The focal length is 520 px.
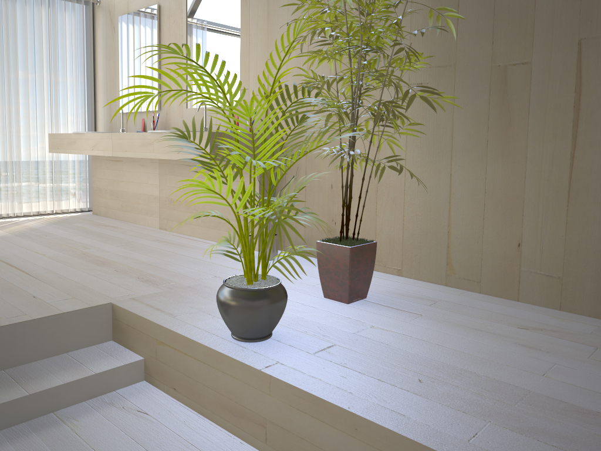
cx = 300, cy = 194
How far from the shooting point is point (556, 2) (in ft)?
7.32

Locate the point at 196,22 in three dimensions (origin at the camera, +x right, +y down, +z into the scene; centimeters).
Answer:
(-80, -132, 399)

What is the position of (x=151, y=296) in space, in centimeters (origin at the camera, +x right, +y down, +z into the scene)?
(-68, 47, 238)

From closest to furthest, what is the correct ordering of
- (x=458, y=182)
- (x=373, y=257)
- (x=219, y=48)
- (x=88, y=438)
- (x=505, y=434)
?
(x=505, y=434)
(x=88, y=438)
(x=373, y=257)
(x=458, y=182)
(x=219, y=48)

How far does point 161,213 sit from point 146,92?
8.42 ft

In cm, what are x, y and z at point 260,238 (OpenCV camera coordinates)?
(-14, 16, 185)

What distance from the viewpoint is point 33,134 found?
4702mm

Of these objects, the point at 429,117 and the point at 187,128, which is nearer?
the point at 187,128

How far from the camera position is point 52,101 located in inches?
191

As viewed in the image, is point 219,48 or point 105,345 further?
point 219,48

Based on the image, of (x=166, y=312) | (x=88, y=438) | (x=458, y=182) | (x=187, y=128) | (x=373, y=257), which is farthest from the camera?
(x=458, y=182)

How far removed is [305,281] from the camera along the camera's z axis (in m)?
2.70

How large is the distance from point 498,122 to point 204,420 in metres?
1.80

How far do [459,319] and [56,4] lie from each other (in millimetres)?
4485

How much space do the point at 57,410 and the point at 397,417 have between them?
1.25 meters

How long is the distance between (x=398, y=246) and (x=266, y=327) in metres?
1.23

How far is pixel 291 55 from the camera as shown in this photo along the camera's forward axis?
3.32 m

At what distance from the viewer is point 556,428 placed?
1.31 m

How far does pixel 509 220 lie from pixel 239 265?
149 cm

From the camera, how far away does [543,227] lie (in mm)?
2317

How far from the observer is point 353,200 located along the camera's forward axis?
120 inches

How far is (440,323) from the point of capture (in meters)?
2.08

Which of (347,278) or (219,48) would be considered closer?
(347,278)
